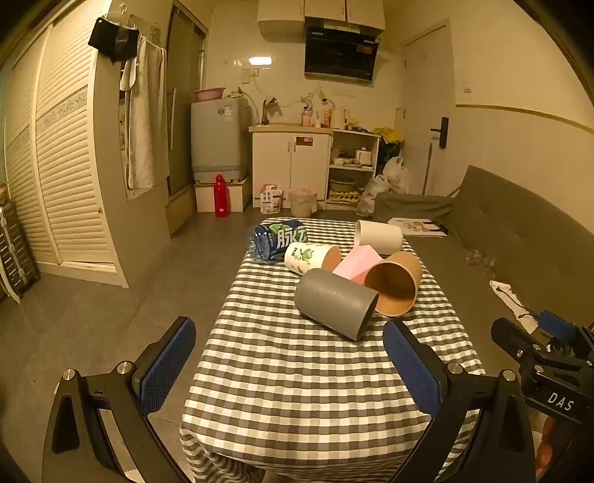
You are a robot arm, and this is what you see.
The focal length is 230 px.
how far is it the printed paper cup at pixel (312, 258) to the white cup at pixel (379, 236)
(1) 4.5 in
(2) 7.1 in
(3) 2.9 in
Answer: 2
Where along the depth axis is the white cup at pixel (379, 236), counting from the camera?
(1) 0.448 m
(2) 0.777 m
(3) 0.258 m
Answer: 1
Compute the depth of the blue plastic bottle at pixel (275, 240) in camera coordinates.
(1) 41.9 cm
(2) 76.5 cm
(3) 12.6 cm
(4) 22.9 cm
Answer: 1
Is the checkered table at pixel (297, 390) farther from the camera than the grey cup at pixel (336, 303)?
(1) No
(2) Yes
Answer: 1
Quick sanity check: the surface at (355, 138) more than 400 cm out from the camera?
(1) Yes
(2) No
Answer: 2
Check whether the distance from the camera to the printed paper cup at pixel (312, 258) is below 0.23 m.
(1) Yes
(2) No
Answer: 2
